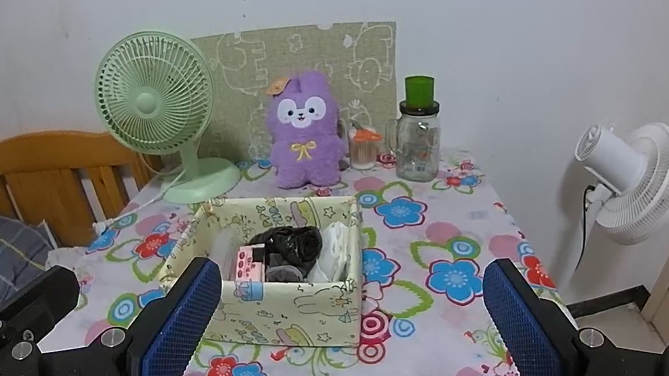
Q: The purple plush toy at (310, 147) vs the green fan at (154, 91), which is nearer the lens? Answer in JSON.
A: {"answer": "green fan"}
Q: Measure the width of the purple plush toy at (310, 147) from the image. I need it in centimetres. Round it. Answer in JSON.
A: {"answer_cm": 12}
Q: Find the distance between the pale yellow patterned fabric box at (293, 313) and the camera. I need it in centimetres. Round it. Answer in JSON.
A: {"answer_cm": 31}
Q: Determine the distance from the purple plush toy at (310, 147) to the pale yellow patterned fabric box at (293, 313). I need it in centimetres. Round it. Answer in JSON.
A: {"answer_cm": 37}
